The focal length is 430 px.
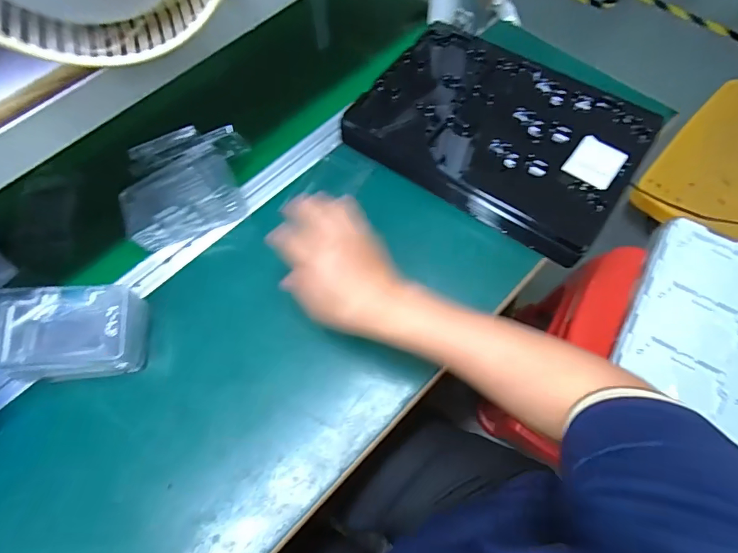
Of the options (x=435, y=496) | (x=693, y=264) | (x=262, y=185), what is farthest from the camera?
(x=693, y=264)

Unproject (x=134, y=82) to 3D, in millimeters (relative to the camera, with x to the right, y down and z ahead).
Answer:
(-201, -166, 370)

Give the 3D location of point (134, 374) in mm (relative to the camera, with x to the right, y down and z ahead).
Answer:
(-249, 104, 458)

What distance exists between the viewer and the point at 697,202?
1.12m

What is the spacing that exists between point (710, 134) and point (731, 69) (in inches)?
31.99

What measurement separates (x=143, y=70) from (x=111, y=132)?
291 millimetres

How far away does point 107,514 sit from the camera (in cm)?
40.7

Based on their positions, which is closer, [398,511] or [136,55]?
[136,55]

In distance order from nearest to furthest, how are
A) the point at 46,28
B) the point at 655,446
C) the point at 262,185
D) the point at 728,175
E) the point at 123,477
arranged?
the point at 655,446 < the point at 46,28 < the point at 123,477 < the point at 262,185 < the point at 728,175

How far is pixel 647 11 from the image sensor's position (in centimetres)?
169.8

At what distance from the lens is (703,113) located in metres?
1.19

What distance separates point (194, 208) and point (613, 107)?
1.707 ft

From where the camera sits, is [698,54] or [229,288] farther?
[698,54]

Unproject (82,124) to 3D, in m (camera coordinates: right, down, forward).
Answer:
(-0.239, -0.127, 0.360)

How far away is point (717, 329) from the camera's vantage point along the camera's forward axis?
61.3cm

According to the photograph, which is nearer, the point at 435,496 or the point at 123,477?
the point at 123,477

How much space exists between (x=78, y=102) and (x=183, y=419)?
0.30 m

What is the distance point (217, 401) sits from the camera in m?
0.45

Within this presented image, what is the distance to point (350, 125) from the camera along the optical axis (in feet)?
1.85

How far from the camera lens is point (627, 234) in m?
1.23

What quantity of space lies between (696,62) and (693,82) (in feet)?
0.24

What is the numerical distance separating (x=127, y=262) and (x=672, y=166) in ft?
4.18

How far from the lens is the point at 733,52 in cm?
161.6
